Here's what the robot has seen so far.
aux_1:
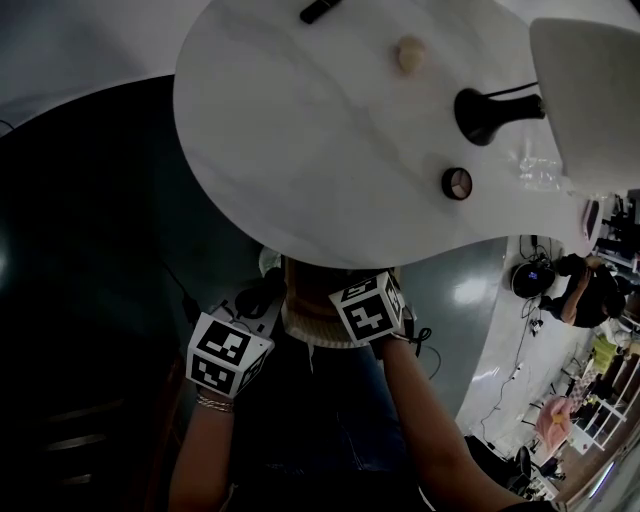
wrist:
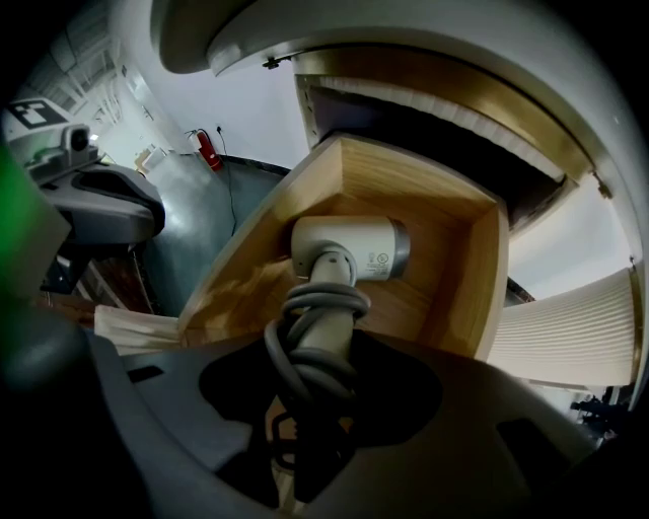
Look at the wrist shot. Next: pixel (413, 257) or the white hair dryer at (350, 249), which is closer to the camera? the white hair dryer at (350, 249)
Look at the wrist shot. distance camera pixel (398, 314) 17.6 centimetres
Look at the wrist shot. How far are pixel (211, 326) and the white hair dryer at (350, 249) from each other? 16.0 centimetres
